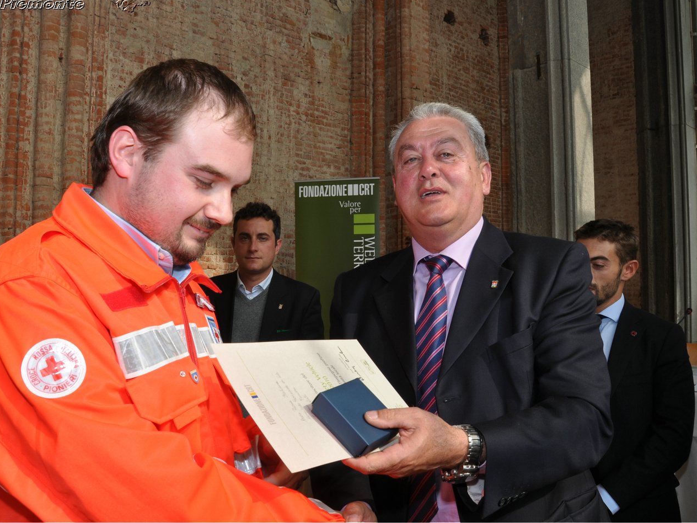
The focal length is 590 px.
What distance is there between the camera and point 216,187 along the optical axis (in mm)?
1429

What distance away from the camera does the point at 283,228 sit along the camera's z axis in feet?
27.6

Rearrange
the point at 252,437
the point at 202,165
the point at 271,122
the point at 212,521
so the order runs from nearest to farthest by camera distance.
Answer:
1. the point at 212,521
2. the point at 202,165
3. the point at 252,437
4. the point at 271,122

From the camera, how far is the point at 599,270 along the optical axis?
3.31 metres

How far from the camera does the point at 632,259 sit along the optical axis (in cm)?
341

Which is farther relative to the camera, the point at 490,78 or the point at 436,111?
the point at 490,78

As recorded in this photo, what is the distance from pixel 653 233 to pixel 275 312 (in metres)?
9.58

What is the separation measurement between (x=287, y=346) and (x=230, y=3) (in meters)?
7.39

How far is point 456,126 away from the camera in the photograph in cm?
208

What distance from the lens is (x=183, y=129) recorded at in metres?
1.38

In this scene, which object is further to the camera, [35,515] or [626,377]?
[626,377]

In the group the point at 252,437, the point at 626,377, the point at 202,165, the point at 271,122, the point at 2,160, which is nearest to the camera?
the point at 202,165

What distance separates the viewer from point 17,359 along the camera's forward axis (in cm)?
109

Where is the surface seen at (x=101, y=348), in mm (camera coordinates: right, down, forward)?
(-487, 172, 1165)

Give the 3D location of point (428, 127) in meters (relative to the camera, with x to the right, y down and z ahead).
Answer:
(0.29, -0.48, 2.09)

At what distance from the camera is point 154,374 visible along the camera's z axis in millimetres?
1238

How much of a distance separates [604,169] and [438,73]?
4.78m

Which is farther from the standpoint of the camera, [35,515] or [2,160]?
[2,160]

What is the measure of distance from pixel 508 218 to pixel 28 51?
8678 mm

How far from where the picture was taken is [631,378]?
2878 mm

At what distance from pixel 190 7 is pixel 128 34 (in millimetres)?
970

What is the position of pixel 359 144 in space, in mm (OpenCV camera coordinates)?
(175, -1798, 8981)

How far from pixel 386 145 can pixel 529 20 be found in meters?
3.43
